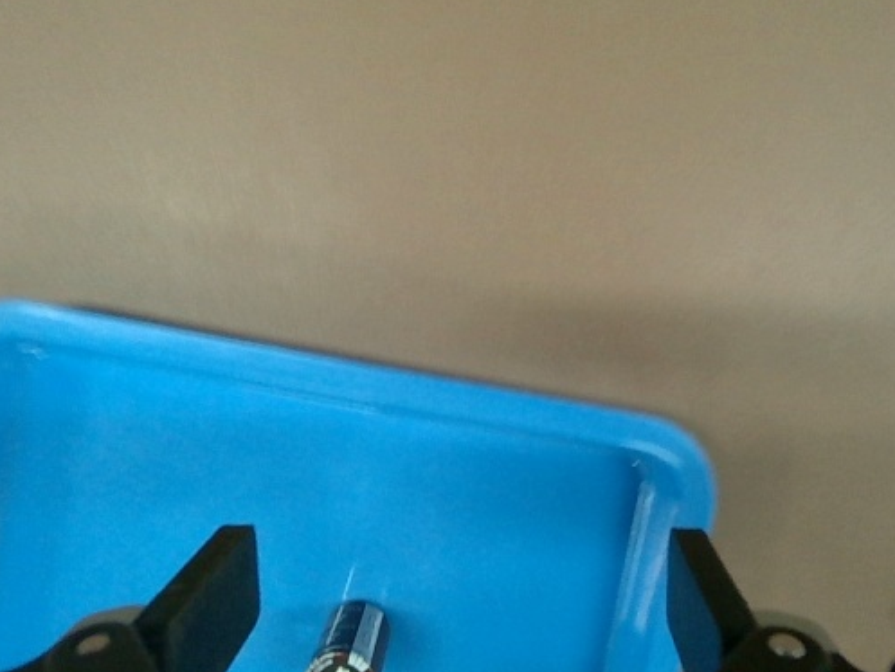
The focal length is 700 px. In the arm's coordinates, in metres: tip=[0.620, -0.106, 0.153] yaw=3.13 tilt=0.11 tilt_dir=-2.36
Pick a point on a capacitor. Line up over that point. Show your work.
Capacitor: at (344, 658)
Going straight down, the gripper lands at: (459, 434)
Offset right in the picture ~ -0.047 m
Offset up in the picture ~ -0.080 m
Picture right, in the arm's axes = (cos(yaw), sin(yaw)) = (cos(3.13), sin(3.13)) = (-1.000, 0.012)
Picture up, in the arm's axes = (-sin(yaw), cos(yaw)) = (-0.012, -1.000)
Move = offset right * picture right + offset up * picture up = -0.047 * (-1.000, 0.012) + (-0.080) * (-0.012, -1.000) = (0.048, 0.079) m
Target = tip + move = (0.620, -0.106) + (0.048, 0.079) = (0.668, -0.027) m
Distance to move = sqrt(0.048**2 + 0.079**2) = 0.092 m
Lined up to begin with (within 0.02 m)? 0.092 >= 0.02, so no
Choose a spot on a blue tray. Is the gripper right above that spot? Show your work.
Blue tray: at (463, 458)
Going straight down, the gripper lands at: (459, 434)
Offset right in the picture ~ 0.002 m
Offset up in the picture ~ -0.012 m
Picture right, in the arm's axes = (cos(yaw), sin(yaw)) = (cos(3.13), sin(3.13)) = (-1.000, 0.012)
Picture up, in the arm's axes = (-sin(yaw), cos(yaw)) = (-0.012, -1.000)
Move = offset right * picture right + offset up * picture up = 0.002 * (-1.000, 0.012) + (-0.012) * (-0.012, -1.000) = (-0.002, 0.012) m
Target = tip + move = (0.620, -0.106) + (-0.002, 0.012) = (0.618, -0.094) m
Distance to move = sqrt((-0.002)**2 + 0.012**2) = 0.012 m
Lined up (within 0.02 m)? 0.012 < 0.02, so yes
